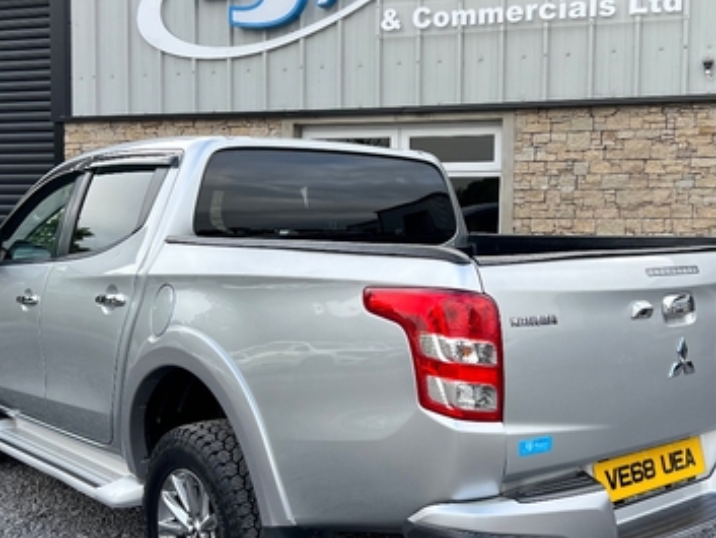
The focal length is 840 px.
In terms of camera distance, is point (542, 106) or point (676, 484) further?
point (542, 106)

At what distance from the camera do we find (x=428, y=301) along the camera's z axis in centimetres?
223

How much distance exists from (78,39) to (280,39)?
7.43 ft

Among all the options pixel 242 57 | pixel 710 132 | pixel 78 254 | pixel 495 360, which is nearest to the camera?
pixel 495 360

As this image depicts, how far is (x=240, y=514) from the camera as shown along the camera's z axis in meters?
2.64

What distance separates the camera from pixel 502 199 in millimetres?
7345

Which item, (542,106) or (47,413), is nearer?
(47,413)

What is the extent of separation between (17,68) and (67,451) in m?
6.72

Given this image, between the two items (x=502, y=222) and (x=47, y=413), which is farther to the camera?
(x=502, y=222)

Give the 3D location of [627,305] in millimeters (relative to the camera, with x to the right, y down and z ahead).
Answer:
(787, 106, 2409)

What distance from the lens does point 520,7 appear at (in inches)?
281

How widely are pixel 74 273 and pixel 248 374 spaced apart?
1.36m

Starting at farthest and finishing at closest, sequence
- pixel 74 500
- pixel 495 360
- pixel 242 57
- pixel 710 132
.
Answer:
1. pixel 242 57
2. pixel 710 132
3. pixel 74 500
4. pixel 495 360

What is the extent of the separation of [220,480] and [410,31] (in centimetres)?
562

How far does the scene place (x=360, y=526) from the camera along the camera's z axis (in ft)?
7.89

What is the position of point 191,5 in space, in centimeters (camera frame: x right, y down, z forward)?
(-157, -251, 823)

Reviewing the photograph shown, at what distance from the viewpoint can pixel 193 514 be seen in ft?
9.53

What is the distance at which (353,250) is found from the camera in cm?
246

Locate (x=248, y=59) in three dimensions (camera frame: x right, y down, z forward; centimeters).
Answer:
(-102, -196, 806)

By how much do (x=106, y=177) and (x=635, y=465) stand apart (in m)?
2.52

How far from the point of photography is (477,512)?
2.16 m

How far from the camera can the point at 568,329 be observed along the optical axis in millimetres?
2302

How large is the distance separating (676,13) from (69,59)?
19.2 ft
